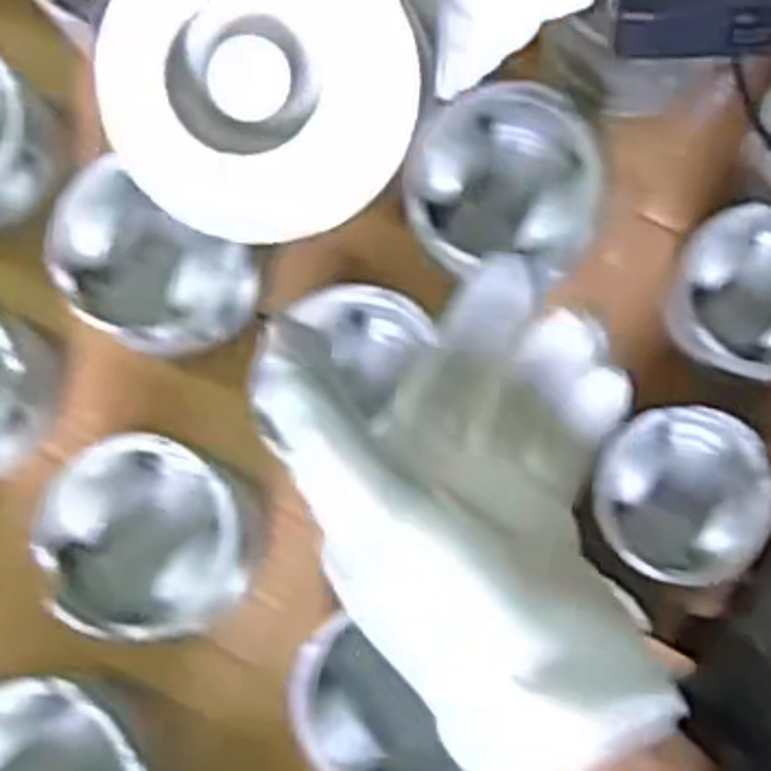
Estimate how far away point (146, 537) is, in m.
0.602
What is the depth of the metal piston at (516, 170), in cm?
66.1
